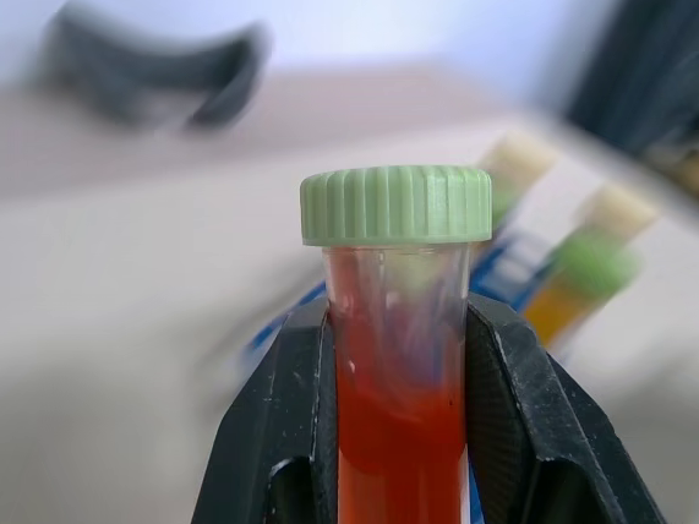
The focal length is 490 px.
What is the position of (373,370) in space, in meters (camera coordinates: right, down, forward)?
(0.004, 0.018, 0.081)

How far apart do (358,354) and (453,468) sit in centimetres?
2.7

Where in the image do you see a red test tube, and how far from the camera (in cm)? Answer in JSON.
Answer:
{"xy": [399, 378], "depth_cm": 8.0}

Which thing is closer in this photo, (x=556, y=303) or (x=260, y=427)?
(x=260, y=427)

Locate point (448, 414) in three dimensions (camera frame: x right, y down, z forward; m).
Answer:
(0.017, 0.026, 0.082)

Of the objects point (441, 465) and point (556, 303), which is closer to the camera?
point (441, 465)

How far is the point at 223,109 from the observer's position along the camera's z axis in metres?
0.496

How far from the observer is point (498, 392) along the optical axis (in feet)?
0.227

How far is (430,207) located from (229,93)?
1.527ft

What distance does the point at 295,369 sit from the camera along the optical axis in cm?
7.2

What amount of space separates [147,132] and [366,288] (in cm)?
45.3

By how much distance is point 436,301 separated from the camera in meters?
0.078

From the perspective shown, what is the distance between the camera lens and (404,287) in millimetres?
78

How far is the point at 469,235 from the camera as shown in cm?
7.9

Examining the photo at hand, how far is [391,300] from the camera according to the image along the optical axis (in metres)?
0.079

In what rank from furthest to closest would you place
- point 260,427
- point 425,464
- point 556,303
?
point 556,303, point 425,464, point 260,427

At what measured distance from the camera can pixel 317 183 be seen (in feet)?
0.282
